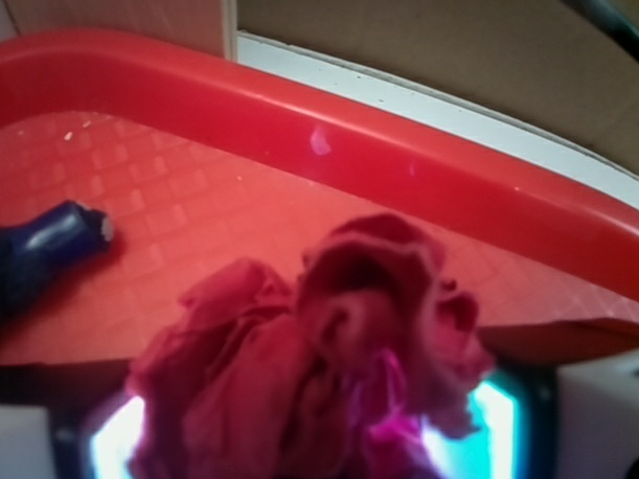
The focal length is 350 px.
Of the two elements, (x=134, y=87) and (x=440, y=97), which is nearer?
(x=134, y=87)

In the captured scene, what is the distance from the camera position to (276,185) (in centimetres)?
9.5

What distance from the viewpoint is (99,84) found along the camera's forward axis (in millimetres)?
88

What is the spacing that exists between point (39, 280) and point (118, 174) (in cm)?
3.5

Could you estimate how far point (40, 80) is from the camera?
8.4 centimetres

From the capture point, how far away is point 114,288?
2.94 inches

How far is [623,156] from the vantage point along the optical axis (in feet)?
0.44

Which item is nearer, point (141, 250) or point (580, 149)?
point (141, 250)

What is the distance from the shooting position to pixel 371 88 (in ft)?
0.42

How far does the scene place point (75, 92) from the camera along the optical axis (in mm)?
89

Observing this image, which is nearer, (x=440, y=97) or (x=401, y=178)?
(x=401, y=178)

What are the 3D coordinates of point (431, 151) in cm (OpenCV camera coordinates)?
(2.7, -2.2, 8.5)

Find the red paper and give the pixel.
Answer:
[328,383]

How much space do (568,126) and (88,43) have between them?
0.17m

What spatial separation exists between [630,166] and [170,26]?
0.18m

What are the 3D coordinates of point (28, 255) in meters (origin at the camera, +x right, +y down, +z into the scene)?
(-0.057, 0.003, 0.061)

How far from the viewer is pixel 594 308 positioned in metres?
0.10
